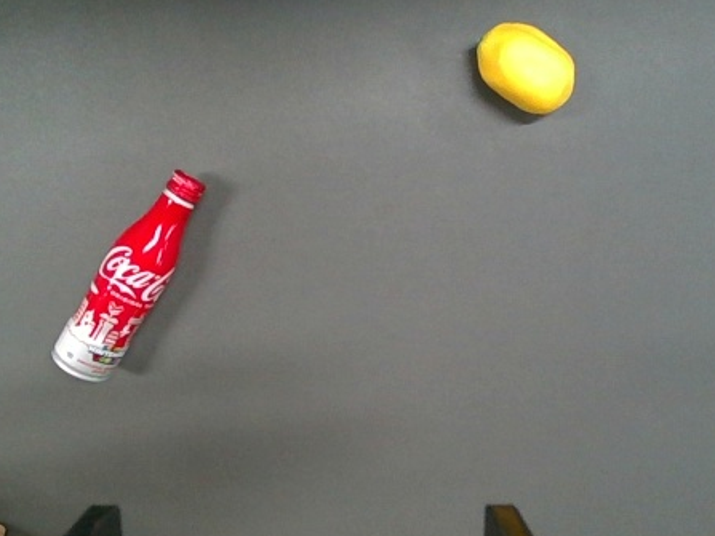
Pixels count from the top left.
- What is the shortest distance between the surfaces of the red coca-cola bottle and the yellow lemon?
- roughly 24cm
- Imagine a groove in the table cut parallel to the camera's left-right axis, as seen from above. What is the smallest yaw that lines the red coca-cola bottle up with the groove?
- roughly 56°
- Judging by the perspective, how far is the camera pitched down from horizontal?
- roughly 80°
